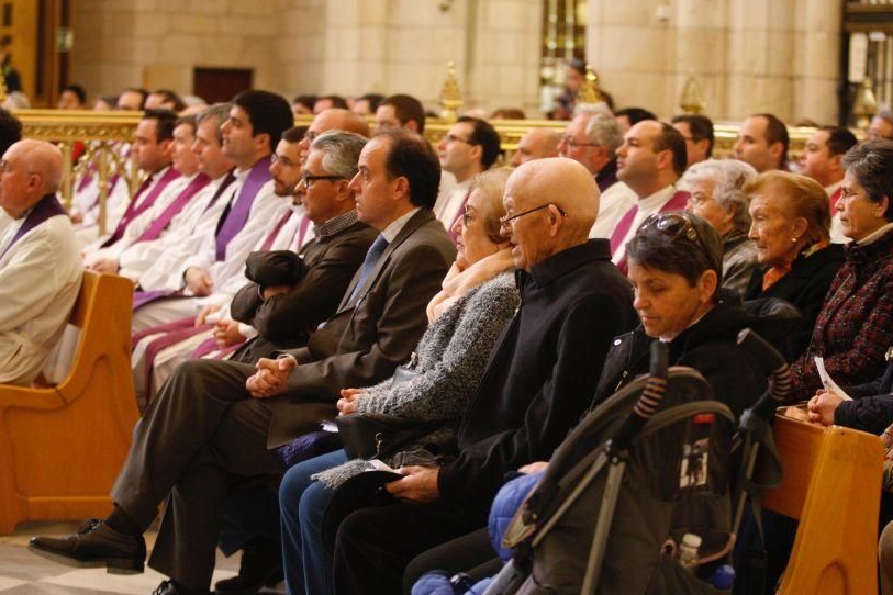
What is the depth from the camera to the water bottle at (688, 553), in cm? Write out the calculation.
Edge pixels: (691, 533), (685, 568)
Physical size parallel to the image plane ≈ 7.2 cm
Size in pixels = √((691 - 685)² + (568 - 533)²) = 36 px
Focal length ≈ 2700 px
Depth = focal length · physical size / size in pixels = 2700 · 7.2 / 36 = 540.0 cm
